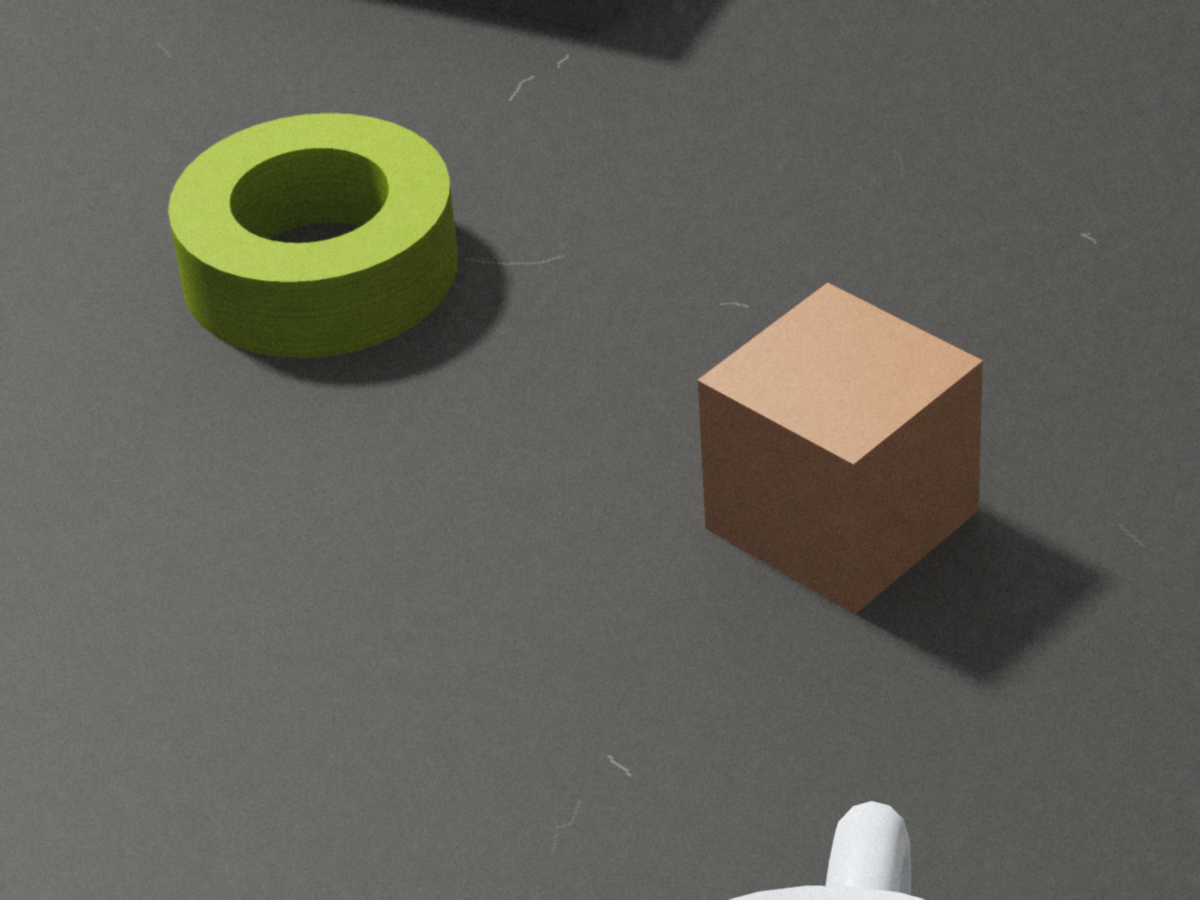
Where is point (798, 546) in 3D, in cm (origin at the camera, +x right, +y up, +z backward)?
(3.5, -1.7, -55.9)

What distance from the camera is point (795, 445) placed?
1.783 feet

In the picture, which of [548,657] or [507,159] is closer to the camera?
[548,657]

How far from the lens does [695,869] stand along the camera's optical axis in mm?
515

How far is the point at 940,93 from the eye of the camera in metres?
0.676

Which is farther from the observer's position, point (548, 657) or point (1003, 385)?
point (1003, 385)

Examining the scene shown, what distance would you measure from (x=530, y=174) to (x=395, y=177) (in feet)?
0.132

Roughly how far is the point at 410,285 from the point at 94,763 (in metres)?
0.127

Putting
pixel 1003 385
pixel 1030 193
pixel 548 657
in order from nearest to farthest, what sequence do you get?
pixel 548 657
pixel 1003 385
pixel 1030 193

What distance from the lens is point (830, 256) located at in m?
0.636

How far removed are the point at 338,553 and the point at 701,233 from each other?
0.375 feet

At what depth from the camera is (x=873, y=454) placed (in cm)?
53.8

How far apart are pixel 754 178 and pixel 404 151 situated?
74 millimetres

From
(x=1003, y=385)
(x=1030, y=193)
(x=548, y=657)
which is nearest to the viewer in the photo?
(x=548, y=657)

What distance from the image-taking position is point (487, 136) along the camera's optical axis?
675 mm

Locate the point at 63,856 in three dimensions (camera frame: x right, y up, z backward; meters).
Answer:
(-0.089, -0.068, -0.526)

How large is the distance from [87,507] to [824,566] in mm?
140

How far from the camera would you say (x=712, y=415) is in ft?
1.825

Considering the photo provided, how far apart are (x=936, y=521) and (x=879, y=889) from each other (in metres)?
0.155

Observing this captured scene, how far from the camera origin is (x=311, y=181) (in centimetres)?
64.8

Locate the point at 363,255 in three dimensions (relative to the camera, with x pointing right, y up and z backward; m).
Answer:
(-0.046, 0.038, -0.614)

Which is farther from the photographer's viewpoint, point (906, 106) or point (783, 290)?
point (906, 106)

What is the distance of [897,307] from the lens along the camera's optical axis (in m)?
0.622
